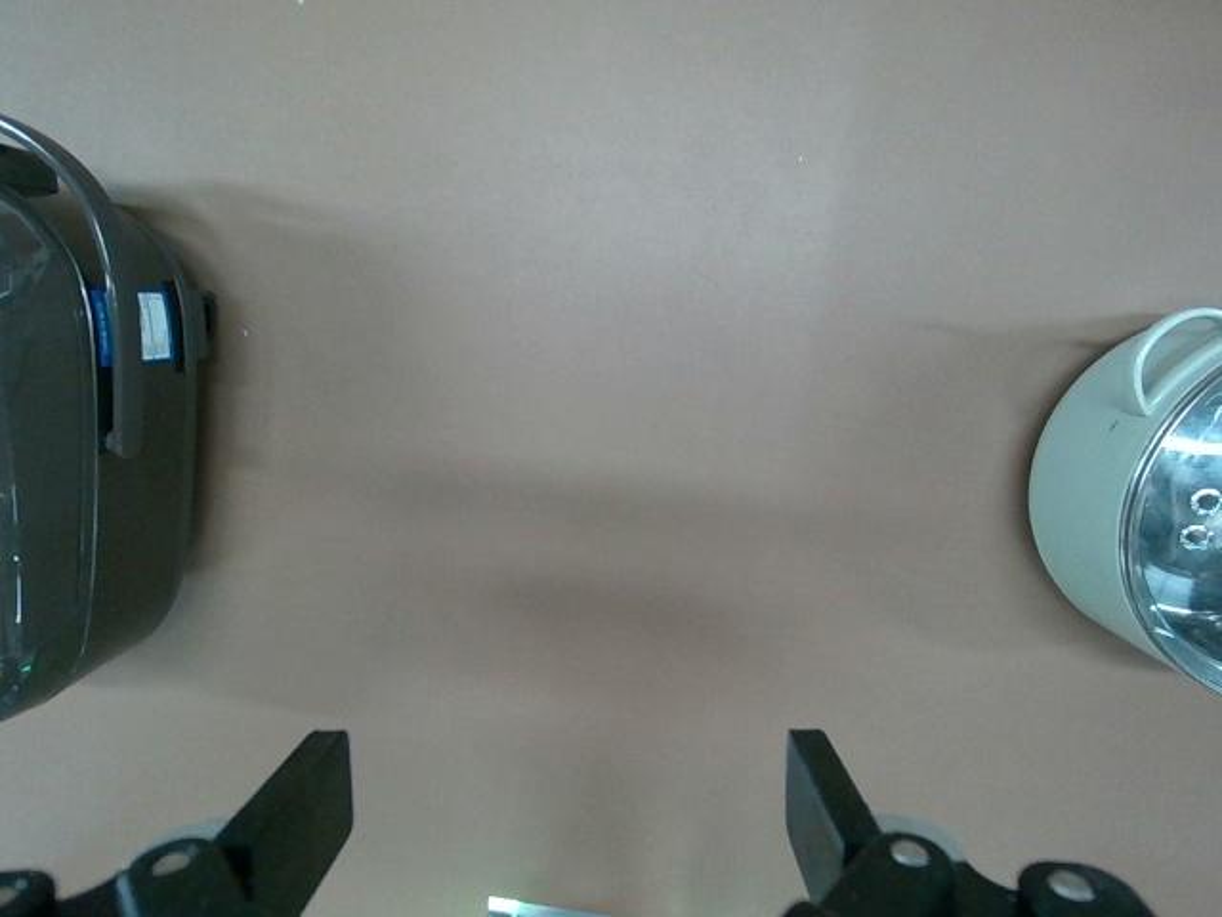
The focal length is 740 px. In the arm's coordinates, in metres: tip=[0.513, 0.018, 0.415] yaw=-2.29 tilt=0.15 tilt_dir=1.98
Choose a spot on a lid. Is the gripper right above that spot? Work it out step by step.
Lid: pixel (48, 415)
Going straight down, the gripper lands at: (637, 427)
Offset right in the picture ≈ -0.334 m
Offset up in the picture ≈ 0.038 m
Picture right, in the arm's axes = (cos(yaw), sin(yaw)) = (cos(-2.29), sin(-2.29)) = (-0.659, -0.752)
Picture up, in the arm's axes = (-sin(yaw), cos(yaw)) = (0.752, -0.659)
Move = offset right × picture right + offset up × picture up = -0.334 × (-0.659, -0.752) + 0.038 × (0.752, -0.659) = (0.249, 0.226) m
Target = tip + move = (0.513, 0.018) + (0.249, 0.226) = (0.762, 0.244) m
Length of the move = √(0.249² + 0.226²) = 0.336 m
Lined up (within 0.02 m)? 0.336 ≥ 0.02, so no
